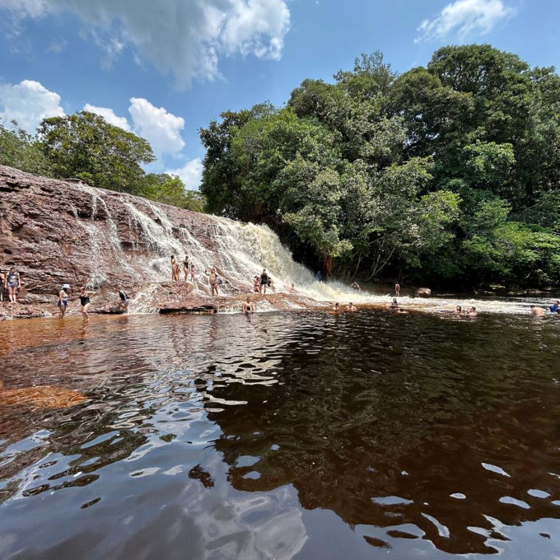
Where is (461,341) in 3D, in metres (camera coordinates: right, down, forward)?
(4.56, 1.55, 7.85)

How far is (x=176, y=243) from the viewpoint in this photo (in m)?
18.9

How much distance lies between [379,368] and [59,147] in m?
34.9

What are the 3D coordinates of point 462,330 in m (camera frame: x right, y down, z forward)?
(5.52, 1.51, 9.47)

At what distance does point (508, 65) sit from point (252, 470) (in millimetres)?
37825

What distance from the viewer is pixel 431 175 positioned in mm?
26750

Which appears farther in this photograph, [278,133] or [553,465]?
[278,133]

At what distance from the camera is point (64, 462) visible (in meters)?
2.80

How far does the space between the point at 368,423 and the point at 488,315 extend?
12114 millimetres

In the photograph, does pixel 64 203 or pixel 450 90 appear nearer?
pixel 64 203

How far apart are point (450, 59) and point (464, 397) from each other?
3384 cm

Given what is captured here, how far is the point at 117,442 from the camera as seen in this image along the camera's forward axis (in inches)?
124

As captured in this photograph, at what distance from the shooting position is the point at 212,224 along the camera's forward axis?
21625mm

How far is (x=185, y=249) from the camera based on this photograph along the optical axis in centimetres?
1895

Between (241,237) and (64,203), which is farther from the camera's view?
(241,237)

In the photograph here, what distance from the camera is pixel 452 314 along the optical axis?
12961mm

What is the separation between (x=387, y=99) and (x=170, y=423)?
3236 centimetres

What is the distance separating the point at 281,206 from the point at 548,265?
22001 millimetres

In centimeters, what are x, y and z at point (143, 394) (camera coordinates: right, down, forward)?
(-192, 161, 439)

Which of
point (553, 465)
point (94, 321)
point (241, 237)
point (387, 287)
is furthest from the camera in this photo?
point (387, 287)

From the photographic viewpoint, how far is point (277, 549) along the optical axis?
196 centimetres

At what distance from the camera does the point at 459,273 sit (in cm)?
2767

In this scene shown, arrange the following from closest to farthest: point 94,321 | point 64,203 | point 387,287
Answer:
1. point 94,321
2. point 64,203
3. point 387,287
